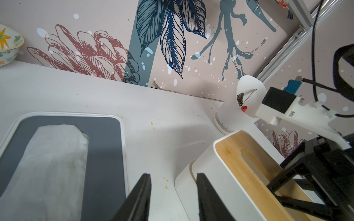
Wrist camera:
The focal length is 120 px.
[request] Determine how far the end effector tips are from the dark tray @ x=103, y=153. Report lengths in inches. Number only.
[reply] 7.2
